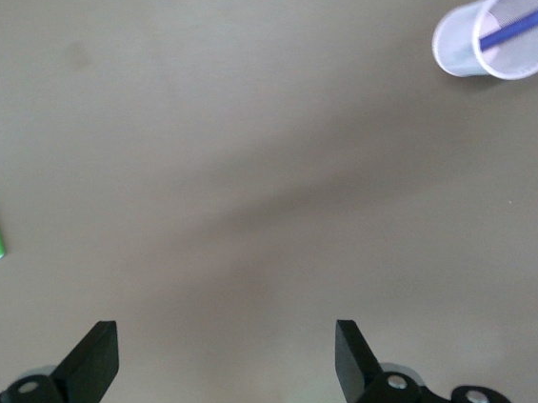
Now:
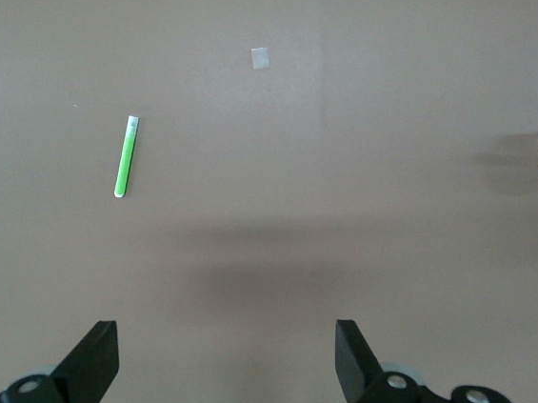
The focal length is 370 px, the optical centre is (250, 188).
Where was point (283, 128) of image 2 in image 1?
[137, 126]
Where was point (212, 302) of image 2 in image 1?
[143, 328]
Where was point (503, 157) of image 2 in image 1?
[394, 76]
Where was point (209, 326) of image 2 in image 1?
[149, 351]
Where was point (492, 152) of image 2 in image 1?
[380, 75]
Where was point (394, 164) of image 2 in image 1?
[275, 125]
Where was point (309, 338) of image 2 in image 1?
[254, 331]
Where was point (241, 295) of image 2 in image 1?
[168, 313]
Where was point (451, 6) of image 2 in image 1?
out of view
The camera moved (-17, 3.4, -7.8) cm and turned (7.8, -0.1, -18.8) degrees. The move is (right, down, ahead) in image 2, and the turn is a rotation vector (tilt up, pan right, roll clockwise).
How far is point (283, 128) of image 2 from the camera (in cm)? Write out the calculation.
Match in image 1: (137, 126)
Lens distortion: small
With the camera's turn undone = (137, 126) rotated by (-7.8, 0.1, 18.8) degrees = (157, 144)
Disparity in x = 157 - 283 = -126 px
Pixels from centre = 157 - 250 = -93 px
Depth = (focal length * move right - pixels from centre * move ahead) / disparity = (370 * (-17) - (-93) * (-7.8)) / (-126) = (-6290 - 725.4) / (-126) = -7015.4 / (-126) = 55.7 cm
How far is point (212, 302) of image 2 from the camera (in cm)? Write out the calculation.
Match in image 1: (143, 328)
Lens distortion: small
With the camera's turn undone = (143, 328) rotated by (-7.8, 0.1, 18.8) degrees = (88, 342)
Disparity in x = 88 - 212 = -124 px
Pixels from centre = 88 - 250 = -162 px
Depth = (focal length * move right - pixels from centre * move ahead) / disparity = (370 * (-17) - (-162) * (-7.8)) / (-124) = (-6290 - 1263.6) / (-124) = -7553.6 / (-124) = 60.9 cm
